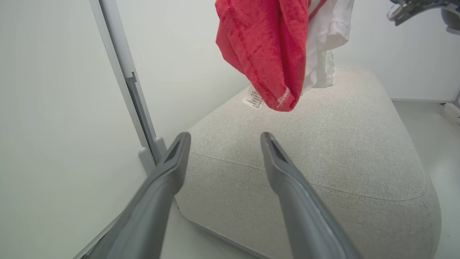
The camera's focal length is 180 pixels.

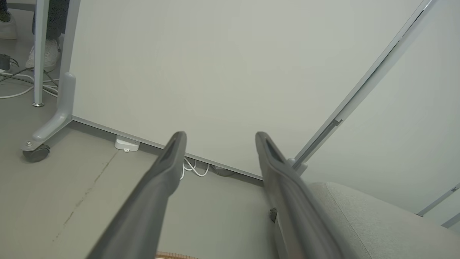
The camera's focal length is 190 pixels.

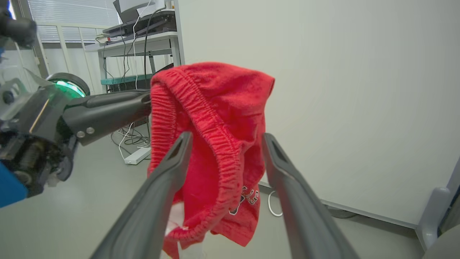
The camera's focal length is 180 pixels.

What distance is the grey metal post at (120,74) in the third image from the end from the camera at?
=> ~22.4 in
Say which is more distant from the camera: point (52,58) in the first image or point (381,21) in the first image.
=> point (381,21) in the first image
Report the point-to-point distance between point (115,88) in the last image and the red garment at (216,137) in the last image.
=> ~72.1 in
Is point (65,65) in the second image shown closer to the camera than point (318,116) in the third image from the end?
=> no
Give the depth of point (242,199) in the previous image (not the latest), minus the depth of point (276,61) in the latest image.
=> 10.2 in
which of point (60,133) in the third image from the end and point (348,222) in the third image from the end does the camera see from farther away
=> point (60,133) in the third image from the end
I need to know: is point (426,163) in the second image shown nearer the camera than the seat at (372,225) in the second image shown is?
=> no
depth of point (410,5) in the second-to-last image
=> ~22.8 in
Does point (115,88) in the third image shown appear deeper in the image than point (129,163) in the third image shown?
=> yes
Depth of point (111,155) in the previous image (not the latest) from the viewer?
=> ~28.3 in
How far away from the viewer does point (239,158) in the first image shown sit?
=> ~15.0 in
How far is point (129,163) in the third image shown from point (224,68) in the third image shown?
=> ~49.9 in
